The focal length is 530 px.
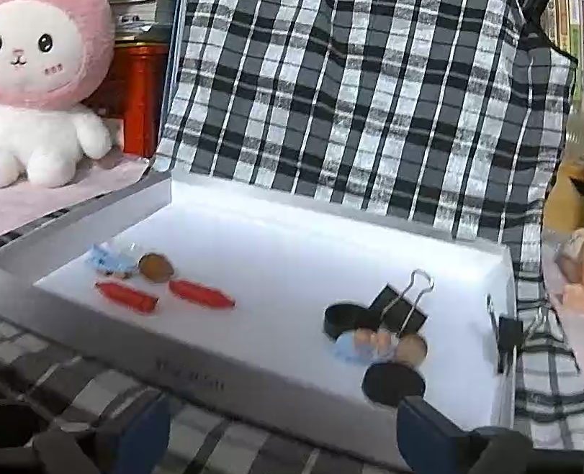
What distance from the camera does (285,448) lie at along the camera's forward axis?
0.739 ft

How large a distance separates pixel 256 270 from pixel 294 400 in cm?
15.9

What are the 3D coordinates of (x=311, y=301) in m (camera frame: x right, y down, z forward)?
(0.013, 0.042, 0.345)

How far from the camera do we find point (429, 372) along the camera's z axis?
284 mm

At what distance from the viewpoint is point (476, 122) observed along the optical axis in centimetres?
47.4

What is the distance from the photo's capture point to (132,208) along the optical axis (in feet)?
1.409

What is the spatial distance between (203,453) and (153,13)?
484 mm

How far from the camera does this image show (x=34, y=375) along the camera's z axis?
0.807 feet

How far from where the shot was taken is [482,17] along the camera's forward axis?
0.461 meters

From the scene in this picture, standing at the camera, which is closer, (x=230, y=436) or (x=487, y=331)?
(x=230, y=436)

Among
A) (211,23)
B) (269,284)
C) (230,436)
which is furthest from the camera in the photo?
(211,23)

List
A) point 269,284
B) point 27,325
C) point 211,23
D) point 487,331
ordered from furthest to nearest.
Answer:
point 211,23 → point 269,284 → point 487,331 → point 27,325

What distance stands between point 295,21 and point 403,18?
0.105 m

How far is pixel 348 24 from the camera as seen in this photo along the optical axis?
503 millimetres

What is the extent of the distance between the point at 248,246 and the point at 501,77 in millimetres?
280

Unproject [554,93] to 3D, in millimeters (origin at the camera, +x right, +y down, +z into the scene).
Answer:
(237, -134, 434)

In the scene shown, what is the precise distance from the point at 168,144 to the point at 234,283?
0.765ft

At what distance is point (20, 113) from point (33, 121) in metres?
0.018

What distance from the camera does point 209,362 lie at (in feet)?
0.777

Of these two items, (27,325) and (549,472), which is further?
(27,325)

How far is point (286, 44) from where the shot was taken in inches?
19.75

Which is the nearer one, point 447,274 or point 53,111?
point 447,274

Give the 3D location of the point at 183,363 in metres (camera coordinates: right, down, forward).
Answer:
(-0.051, 0.059, 0.243)
